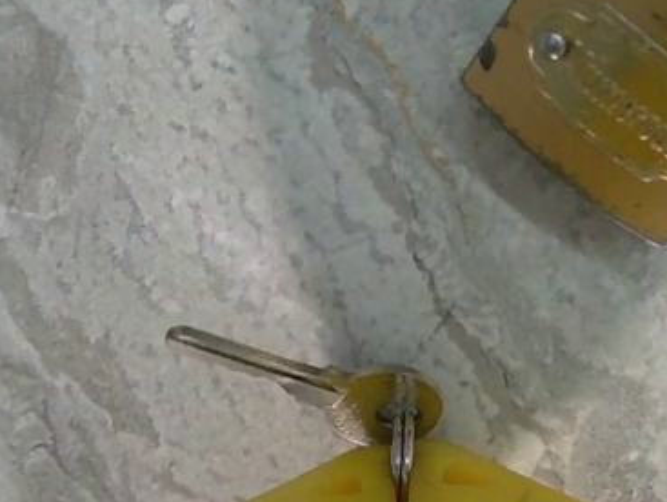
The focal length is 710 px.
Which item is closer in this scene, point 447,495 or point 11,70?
point 447,495

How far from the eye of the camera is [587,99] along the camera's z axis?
0.068 meters

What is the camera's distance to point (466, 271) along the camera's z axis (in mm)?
90

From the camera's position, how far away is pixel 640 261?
0.276 ft

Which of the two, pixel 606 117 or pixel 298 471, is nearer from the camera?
pixel 606 117

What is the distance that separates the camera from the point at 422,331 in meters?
0.093

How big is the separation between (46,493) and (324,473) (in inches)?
2.07

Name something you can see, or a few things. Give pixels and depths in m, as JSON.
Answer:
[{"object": "key", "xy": [291, 370], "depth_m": 0.099}, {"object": "bench", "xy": [28, 50], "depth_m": 0.102}, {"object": "padlock", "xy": [655, 86], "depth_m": 0.064}]

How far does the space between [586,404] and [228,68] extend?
0.064 meters

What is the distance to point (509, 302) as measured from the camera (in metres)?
0.089

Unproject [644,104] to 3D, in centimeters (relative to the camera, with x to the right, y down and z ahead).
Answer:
(3.0, -1.4, 6.6)

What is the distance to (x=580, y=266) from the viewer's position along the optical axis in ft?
0.283

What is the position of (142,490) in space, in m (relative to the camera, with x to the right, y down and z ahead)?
(-0.028, 0.035, 0.108)

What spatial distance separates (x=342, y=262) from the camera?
0.095 m

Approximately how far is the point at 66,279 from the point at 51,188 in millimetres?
13

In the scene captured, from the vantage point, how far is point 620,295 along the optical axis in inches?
3.37

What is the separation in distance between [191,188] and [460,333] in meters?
0.041

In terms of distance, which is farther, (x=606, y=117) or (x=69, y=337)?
(x=69, y=337)
